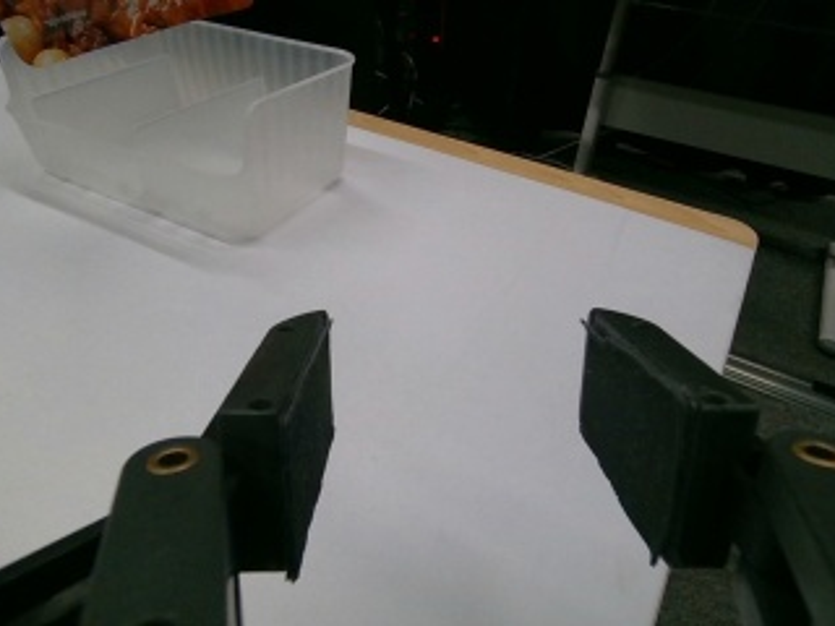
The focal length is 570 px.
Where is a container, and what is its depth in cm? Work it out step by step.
Pixel: (183, 121)
Opposite edges: (8, 87), (342, 158)
Size in the image = √((342 - 8)² + (158 - 87)²) = 341 px
Real size ≈ 23.6 cm
Depth = focal length · real size / size in the image = 570 · 23.6 / 341 = 39.4 cm
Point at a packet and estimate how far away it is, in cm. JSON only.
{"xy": [58, 29], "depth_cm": 37.1}
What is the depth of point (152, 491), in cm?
6.1
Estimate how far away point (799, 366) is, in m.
1.277
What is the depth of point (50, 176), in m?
0.436
